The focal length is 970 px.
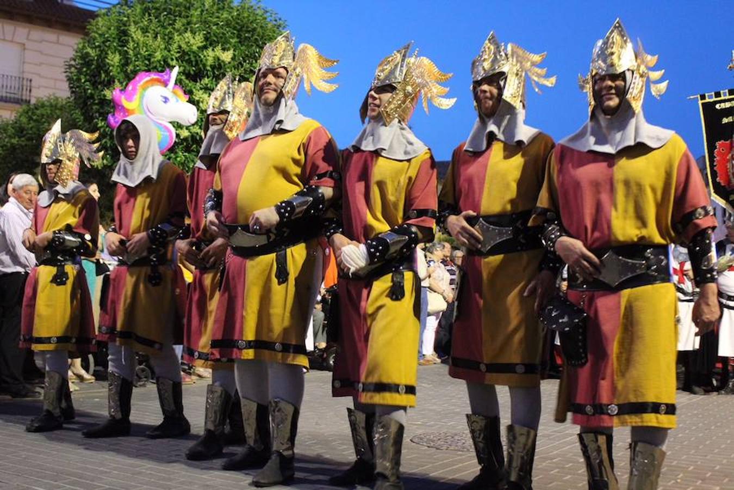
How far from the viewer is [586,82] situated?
5.20 m

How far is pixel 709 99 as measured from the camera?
15.0 metres

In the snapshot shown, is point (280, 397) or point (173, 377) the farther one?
point (173, 377)

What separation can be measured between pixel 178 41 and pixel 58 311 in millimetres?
16295

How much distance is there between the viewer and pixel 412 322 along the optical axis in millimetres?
5062

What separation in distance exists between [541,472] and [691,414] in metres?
4.43

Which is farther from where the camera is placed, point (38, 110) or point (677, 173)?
point (38, 110)

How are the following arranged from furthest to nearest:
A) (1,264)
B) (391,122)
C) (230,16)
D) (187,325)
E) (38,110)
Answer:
(38,110)
(230,16)
(1,264)
(187,325)
(391,122)

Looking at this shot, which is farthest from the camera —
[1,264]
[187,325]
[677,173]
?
[1,264]

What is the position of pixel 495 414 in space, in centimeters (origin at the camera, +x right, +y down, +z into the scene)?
(68, 90, 513)

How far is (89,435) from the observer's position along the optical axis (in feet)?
22.4

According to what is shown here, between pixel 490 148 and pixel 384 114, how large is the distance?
2.05 feet

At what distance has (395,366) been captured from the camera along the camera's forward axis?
4938mm

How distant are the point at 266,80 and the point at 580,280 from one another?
2.30 meters

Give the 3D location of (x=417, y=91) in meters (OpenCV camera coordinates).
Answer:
(0.28, -0.86, 5.45)

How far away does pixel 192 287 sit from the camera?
21.6 ft

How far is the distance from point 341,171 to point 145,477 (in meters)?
2.04

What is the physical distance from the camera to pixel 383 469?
4.91 m

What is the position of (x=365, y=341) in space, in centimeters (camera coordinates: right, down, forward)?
(-1, 50, 510)

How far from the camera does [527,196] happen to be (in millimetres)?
4984

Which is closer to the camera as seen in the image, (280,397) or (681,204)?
(681,204)

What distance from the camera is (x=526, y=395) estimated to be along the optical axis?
489cm

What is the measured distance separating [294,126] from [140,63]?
17.8 m
